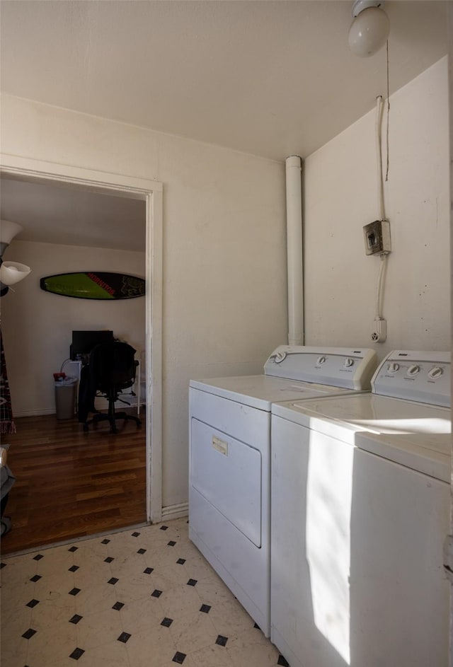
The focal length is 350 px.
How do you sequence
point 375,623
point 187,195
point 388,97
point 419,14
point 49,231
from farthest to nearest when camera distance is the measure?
point 49,231, point 187,195, point 388,97, point 419,14, point 375,623

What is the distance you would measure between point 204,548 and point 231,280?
5.03ft

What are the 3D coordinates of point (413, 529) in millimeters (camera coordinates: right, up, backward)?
(394, -413, -732)

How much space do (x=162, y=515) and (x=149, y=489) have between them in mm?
181

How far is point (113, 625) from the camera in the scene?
52.2 inches

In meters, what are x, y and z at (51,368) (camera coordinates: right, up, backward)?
(-2.44, -0.49, -4.85)

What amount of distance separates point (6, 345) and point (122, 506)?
3.35 meters

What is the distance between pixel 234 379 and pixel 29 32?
1735 millimetres

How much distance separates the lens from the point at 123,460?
10.1ft

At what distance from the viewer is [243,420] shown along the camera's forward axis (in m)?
1.36

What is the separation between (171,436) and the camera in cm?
211

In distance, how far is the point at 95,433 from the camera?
3.99 m

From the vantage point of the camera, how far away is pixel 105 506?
2246 millimetres

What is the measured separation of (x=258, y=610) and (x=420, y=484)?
95 centimetres

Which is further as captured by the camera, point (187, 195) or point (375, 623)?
point (187, 195)

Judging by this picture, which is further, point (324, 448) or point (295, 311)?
point (295, 311)

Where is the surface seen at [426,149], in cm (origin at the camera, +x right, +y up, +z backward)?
(92, 85, -160)

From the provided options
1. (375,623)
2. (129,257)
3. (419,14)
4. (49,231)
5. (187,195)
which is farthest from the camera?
(129,257)

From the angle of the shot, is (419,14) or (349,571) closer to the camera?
(349,571)

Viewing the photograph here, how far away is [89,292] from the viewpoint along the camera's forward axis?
5.06m

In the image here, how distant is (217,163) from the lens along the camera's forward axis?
2258 mm

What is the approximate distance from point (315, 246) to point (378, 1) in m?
1.24

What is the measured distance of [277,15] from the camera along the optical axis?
1316 millimetres
